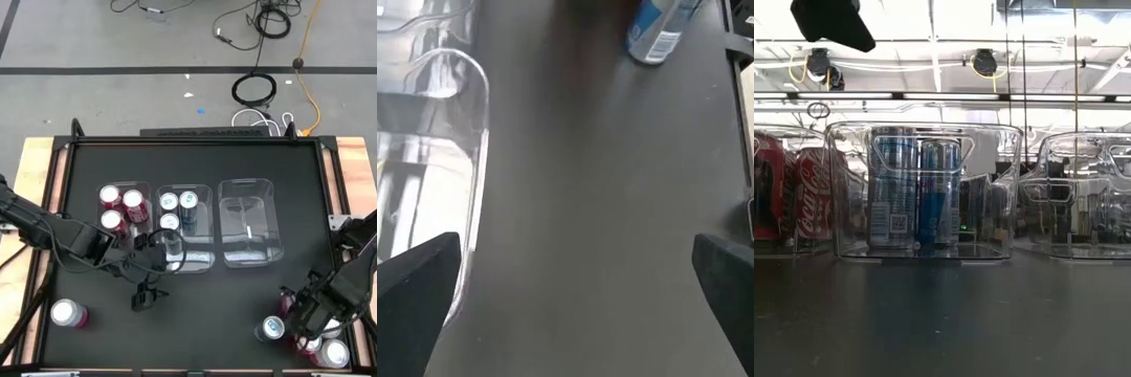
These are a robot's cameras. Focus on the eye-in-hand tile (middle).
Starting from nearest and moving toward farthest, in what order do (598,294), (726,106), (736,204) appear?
(598,294)
(736,204)
(726,106)

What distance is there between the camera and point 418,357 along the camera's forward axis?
78 mm

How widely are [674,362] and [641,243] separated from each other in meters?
0.10

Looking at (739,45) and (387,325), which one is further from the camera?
(739,45)

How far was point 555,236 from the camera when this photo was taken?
0.29 metres

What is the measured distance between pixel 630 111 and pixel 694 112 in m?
0.07

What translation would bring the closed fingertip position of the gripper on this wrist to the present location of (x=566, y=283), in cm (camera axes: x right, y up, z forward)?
(-0.4, -5.7, 16.7)

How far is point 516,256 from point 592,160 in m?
0.11

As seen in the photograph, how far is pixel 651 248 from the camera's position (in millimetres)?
303

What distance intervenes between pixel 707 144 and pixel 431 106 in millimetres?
273

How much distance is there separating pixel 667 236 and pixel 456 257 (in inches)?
9.59

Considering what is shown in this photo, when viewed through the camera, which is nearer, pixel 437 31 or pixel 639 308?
pixel 437 31

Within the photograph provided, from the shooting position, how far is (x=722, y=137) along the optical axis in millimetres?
362

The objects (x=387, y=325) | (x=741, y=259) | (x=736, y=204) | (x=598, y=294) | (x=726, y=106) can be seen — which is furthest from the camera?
(x=726, y=106)

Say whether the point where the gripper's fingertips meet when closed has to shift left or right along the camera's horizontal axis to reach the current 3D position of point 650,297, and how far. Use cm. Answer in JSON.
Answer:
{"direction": "right", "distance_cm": 6.6}

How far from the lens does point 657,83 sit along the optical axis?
1.205 feet

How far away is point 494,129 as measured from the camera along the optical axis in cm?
30.8

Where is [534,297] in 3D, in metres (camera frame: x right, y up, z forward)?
(-0.025, -0.086, 0.268)

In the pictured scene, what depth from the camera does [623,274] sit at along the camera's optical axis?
0.29 metres

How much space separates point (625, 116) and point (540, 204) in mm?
129

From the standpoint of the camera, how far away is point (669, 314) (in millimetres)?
287

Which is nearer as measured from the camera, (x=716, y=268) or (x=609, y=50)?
(x=716, y=268)

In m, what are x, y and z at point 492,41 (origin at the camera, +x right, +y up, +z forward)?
(-0.074, 0.148, 0.340)

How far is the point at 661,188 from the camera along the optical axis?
1.068ft

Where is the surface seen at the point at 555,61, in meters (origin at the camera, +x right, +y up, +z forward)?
(-0.010, 0.130, 0.348)

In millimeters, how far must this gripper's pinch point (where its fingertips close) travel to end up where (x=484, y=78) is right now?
132

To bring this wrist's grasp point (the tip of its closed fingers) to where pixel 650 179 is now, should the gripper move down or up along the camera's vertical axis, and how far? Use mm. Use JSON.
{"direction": "up", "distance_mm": 29}
